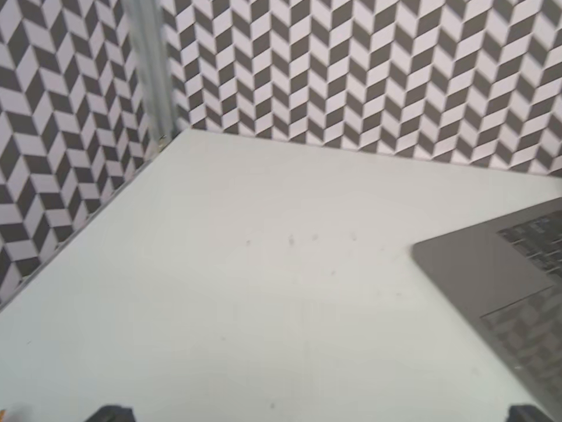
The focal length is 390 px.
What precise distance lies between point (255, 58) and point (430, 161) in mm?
253

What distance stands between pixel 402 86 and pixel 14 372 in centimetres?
45.9

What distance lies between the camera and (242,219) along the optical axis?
0.40 metres

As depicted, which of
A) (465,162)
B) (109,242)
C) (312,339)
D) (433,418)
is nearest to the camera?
(433,418)

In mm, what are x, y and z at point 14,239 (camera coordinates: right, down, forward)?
(-238, 22, 350)

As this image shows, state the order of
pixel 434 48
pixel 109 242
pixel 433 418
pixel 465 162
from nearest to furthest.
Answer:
pixel 433 418
pixel 109 242
pixel 434 48
pixel 465 162

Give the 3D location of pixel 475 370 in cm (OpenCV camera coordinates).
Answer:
(13.2, 10.0, 27.8)

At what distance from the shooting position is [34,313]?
1.041 feet

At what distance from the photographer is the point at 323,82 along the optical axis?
1.594 feet

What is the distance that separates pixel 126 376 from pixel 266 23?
1.236 ft

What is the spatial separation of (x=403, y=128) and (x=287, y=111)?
15.3 centimetres

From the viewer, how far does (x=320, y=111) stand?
0.51 m

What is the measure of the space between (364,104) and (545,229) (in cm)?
23.3

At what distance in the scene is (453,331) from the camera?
0.986ft

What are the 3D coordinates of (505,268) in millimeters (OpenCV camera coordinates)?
(193, 44, 344)

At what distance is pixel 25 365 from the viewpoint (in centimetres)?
28.4

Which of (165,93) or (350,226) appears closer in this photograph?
(350,226)

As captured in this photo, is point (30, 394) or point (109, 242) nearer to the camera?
point (30, 394)

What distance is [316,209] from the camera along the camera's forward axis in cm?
41.6

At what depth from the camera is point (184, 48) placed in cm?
49.6

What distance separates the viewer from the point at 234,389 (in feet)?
0.88

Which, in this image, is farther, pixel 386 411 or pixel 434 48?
pixel 434 48

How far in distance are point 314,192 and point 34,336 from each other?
284 millimetres
